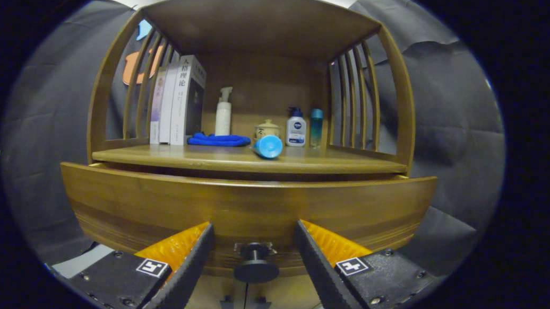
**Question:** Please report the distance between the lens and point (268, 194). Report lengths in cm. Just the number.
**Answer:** 13.9

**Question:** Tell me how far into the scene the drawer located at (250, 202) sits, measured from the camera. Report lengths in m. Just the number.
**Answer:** 0.137

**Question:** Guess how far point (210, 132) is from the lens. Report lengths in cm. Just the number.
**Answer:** 53.7

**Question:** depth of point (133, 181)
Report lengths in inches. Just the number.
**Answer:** 4.6

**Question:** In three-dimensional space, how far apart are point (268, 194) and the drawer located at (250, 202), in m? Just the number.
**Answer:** 0.017

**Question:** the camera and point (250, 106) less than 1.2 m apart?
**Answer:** Yes

